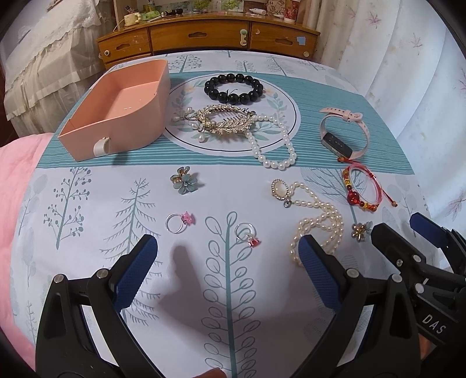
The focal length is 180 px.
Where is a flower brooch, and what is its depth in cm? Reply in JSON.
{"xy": [183, 181], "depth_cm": 15.3}
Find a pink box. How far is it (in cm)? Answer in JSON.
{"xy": [127, 93], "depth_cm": 25.5}
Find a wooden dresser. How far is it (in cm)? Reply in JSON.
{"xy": [229, 30], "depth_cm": 61.7}
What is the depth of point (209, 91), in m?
0.232
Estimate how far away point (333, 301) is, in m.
0.059
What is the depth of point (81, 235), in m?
0.129
